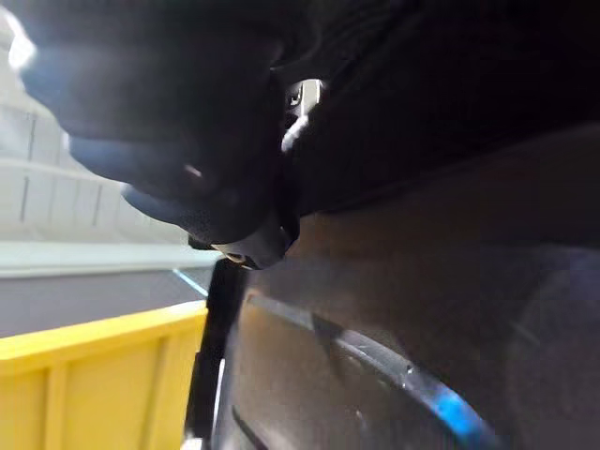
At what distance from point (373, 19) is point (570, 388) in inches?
3.31

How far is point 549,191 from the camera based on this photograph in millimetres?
61

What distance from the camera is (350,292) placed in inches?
4.04

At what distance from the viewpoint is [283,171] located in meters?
0.086

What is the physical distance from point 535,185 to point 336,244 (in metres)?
0.063

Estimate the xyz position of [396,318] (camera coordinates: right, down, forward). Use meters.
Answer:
(0.030, 0.025, 0.083)

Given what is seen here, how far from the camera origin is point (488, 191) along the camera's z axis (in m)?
0.071

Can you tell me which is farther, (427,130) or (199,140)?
(427,130)

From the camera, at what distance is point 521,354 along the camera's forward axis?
0.060 metres

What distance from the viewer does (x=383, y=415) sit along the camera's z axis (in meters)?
0.084

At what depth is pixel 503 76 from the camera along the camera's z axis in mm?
61

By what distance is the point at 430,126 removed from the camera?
0.077 meters

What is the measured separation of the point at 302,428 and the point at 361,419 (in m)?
0.036

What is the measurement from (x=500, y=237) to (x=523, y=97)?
31mm

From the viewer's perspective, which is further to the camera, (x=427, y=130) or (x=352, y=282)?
(x=352, y=282)

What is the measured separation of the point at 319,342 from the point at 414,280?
4.9 centimetres

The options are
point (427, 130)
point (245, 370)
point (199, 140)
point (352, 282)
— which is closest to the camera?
point (199, 140)

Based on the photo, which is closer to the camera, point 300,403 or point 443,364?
point 443,364

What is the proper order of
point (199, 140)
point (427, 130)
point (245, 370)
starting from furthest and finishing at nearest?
point (245, 370) > point (427, 130) > point (199, 140)

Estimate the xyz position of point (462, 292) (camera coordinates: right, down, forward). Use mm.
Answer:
(42, 14, 70)

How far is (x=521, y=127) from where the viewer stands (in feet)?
0.221

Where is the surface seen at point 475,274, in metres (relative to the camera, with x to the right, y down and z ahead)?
(0.044, 0.010, 0.069)

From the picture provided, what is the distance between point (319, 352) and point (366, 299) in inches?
1.27
